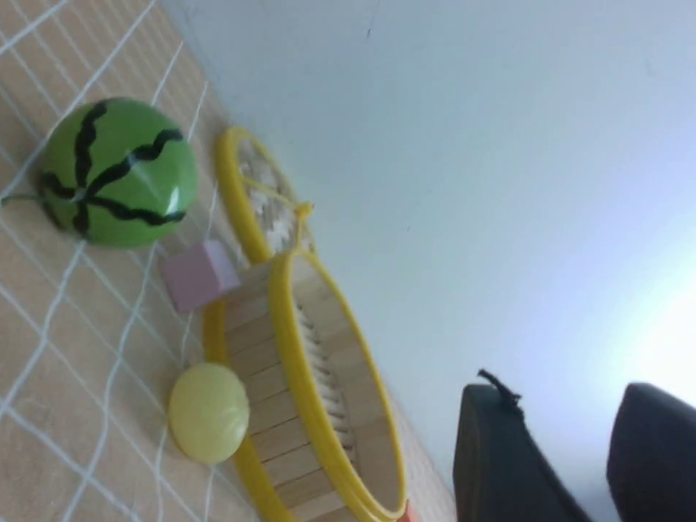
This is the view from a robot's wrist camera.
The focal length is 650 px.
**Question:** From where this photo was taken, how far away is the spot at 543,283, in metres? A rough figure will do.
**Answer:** 0.89 m

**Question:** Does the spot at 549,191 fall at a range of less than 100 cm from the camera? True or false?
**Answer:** true

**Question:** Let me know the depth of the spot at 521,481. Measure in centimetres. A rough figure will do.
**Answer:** 9 cm

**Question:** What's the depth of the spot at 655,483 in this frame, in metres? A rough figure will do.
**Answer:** 0.10 m

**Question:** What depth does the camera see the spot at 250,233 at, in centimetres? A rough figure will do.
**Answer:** 58 cm

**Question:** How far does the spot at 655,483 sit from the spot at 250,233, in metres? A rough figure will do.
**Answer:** 0.50 m

